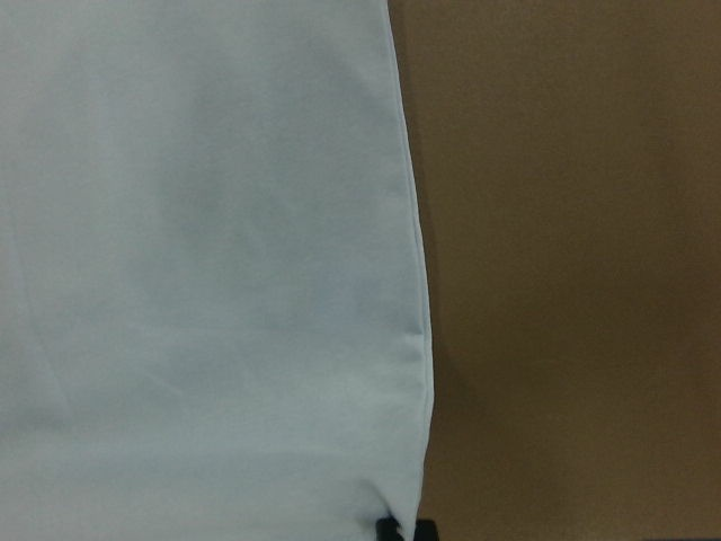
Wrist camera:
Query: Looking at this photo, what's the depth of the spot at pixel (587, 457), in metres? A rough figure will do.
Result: 0.21
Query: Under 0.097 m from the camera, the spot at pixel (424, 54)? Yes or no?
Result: No.
